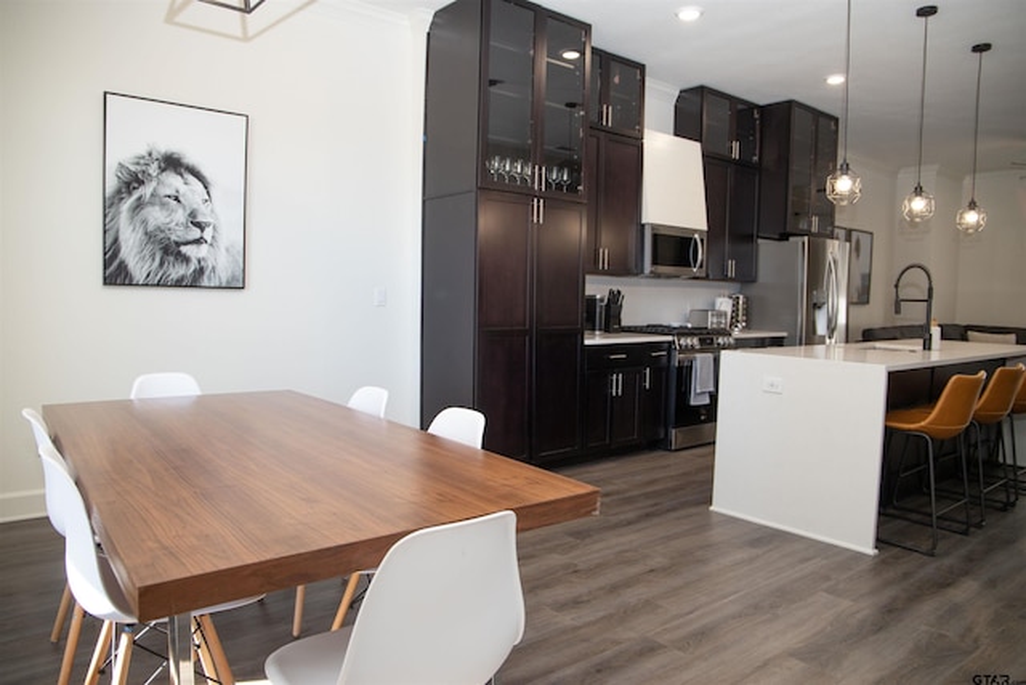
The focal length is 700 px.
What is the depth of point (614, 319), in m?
5.38
